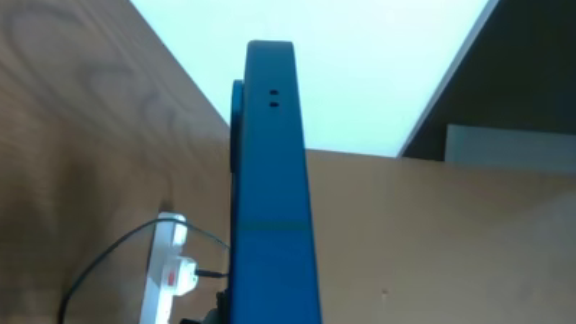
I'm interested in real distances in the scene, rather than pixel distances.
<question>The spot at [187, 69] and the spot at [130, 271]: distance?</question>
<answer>30.5 cm.</answer>
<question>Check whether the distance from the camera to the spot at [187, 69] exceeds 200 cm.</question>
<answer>Nope.</answer>
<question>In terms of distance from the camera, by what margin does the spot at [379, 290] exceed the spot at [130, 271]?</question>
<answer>42.3 cm.</answer>
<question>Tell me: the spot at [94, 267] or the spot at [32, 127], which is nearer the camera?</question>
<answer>The spot at [32, 127].</answer>
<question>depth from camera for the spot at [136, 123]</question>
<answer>54.9 cm.</answer>
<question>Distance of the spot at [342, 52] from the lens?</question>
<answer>57.5 cm.</answer>
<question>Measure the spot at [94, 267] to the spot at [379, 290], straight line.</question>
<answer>67.2 cm.</answer>
